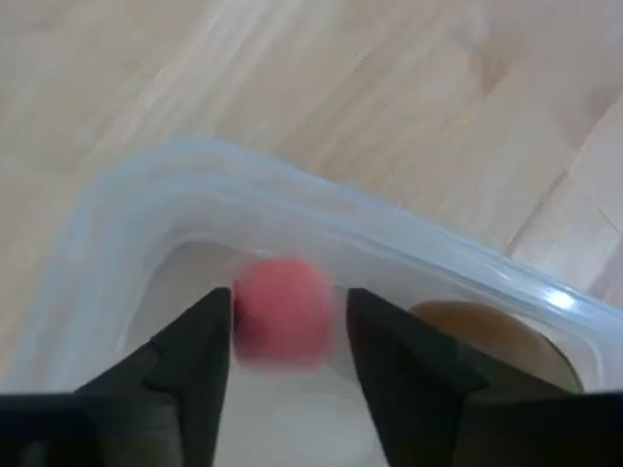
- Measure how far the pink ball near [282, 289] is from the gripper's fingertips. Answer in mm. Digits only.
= 8
